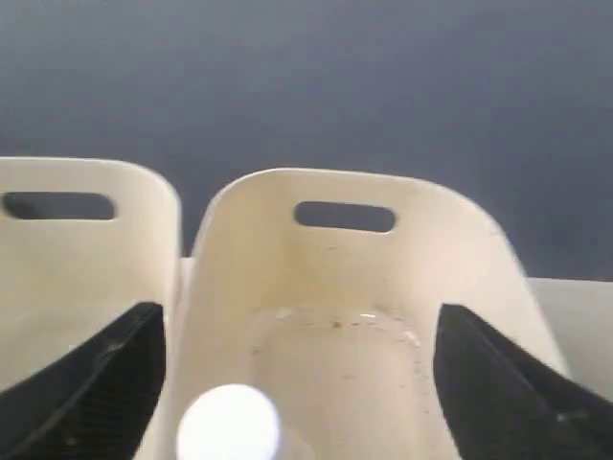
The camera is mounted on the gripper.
Operator: Which is the more faraway one, the spot at [483, 107] or the bin at pixel [345, 259]?
Robot: the spot at [483, 107]
Operator: Compared with the spot at [301, 301], is the spot at [258, 234] closer to the camera? Answer yes or no.
Robot: yes
Operator: What's the extra depth of the spot at [14, 341] beyond the spot at [215, 280]?
Robot: around 3.2 in
Operator: Let me know how far beyond the spot at [445, 339] the spot at [291, 426] sits along the viewing direction.
Robot: around 8.6 in
Operator: Give the 3D distance separating the bin at pixel [345, 259] and the spot at [291, 426].
Robot: around 4.9 in
Operator: Between the spot at [215, 280] and the spot at [445, 339], what's the distance?
Robot: around 7.5 in
Operator: Taking depth into account, what's the distance between the spot at [258, 234] and the spot at [14, 341]?
Robot: around 8.1 in
